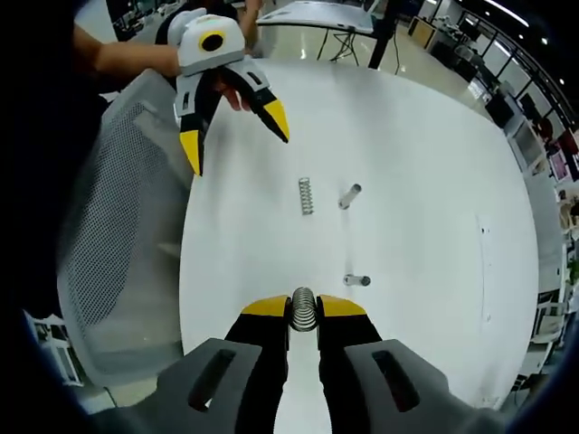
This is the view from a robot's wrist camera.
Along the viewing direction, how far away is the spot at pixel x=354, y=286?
23.4 cm.
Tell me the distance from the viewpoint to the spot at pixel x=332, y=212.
26.6 cm.
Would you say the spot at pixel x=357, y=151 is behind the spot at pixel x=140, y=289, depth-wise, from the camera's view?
Yes.
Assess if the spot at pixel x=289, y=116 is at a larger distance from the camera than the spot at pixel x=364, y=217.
Yes.
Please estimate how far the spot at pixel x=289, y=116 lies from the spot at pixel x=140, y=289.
38.0 cm.
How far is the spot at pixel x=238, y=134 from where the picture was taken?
30.5 cm.
